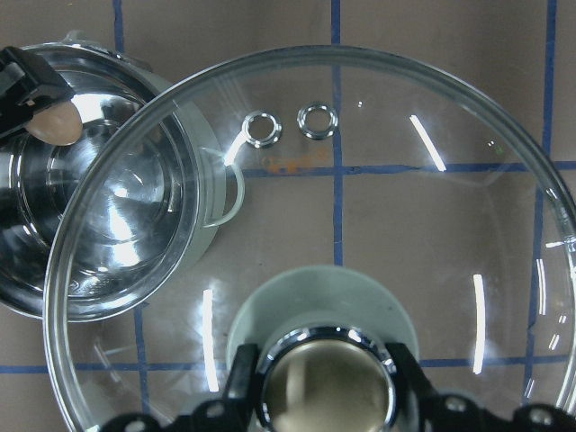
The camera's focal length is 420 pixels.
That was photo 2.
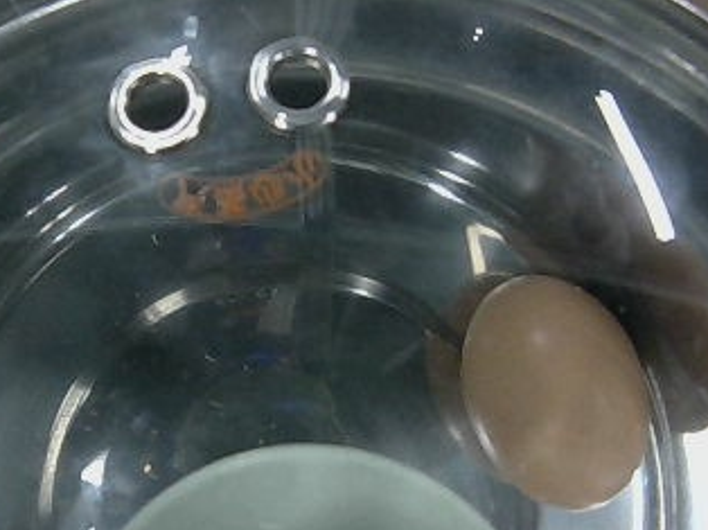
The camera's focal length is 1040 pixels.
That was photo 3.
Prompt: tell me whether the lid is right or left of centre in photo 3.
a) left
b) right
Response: a

